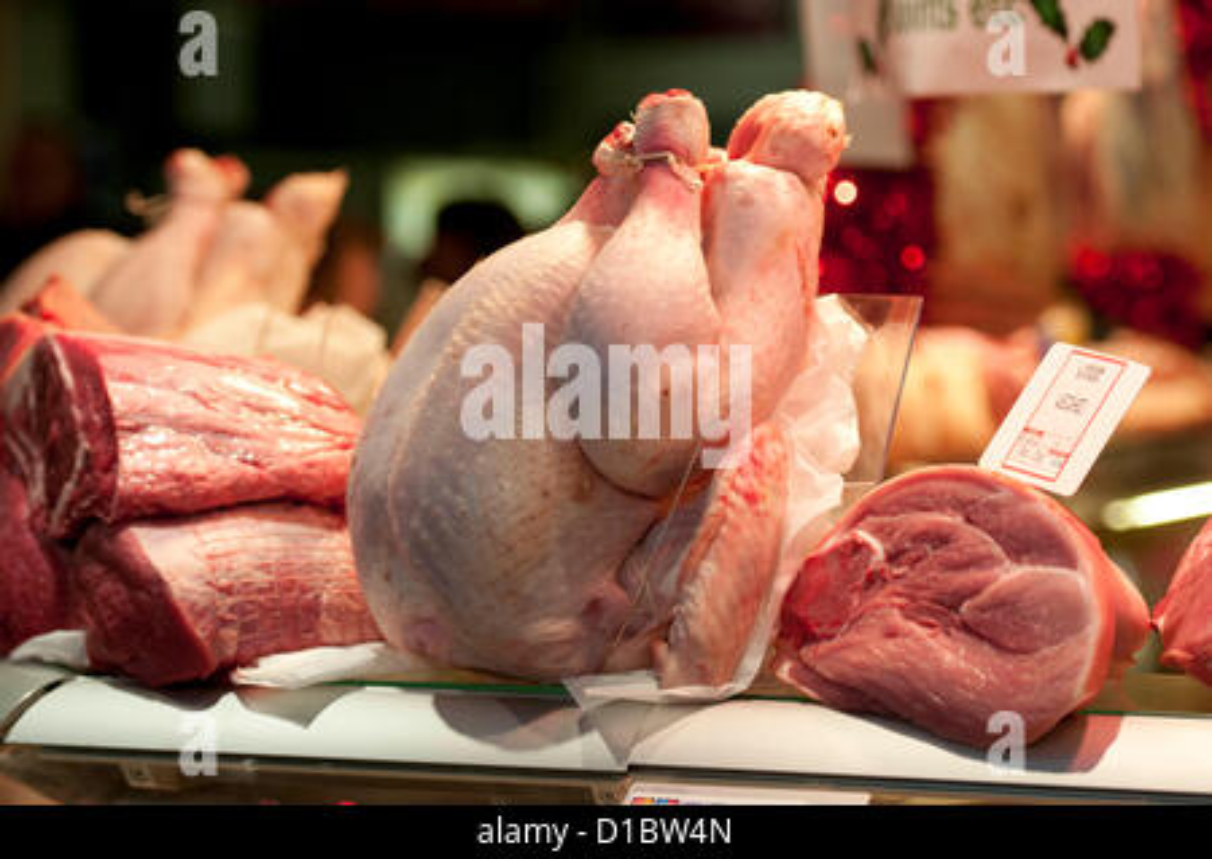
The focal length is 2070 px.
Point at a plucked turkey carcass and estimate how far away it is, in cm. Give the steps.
Location: (612, 496)
Endpoints: (472, 663), (790, 92)
Size in the image = √((790 - 472)² + (663 - 92)²) = 654 px
Actual size ≈ 35.9 cm
Distance = focal length × actual size / size in the image = 2070 × 35.9 / 654 = 113.6 cm
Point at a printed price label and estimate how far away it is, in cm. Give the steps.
Location: (1065, 418)
Endpoints: (1011, 475), (1119, 359)
Size in the image = √((1119 - 1011)² + (475 - 359)²) = 158 px
Actual size ≈ 8.8 cm
Distance = focal length × actual size / size in the image = 2070 × 8.8 / 158 = 115.3 cm
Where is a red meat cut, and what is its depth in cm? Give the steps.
Location: (960, 607)
Endpoints: (782, 612), (1146, 607)
Size in the image = √((1146 - 782)² + (612 - 607)²) = 364 px
Actual size ≈ 19.4 cm
Distance = focal length × actual size / size in the image = 2070 × 19.4 / 364 = 110.3 cm
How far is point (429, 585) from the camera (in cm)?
113.9
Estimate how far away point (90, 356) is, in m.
1.293
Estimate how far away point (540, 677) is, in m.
1.158
